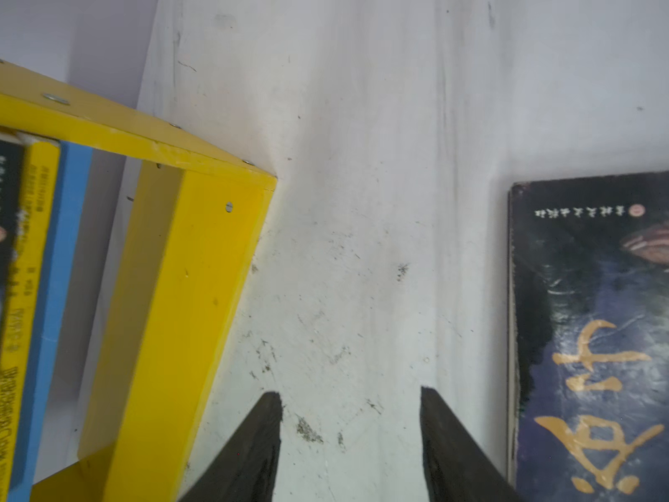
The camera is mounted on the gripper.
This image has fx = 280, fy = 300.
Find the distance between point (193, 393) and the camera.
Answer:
30.8 cm
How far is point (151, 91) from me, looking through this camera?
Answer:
36.0 cm
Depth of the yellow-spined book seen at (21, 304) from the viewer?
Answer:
14.7 cm
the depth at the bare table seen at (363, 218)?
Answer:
21.6 cm
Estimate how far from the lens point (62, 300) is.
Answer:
16.4 cm
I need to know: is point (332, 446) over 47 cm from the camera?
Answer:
No
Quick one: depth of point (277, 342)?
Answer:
26.2 cm
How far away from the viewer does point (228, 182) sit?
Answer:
27.3 cm
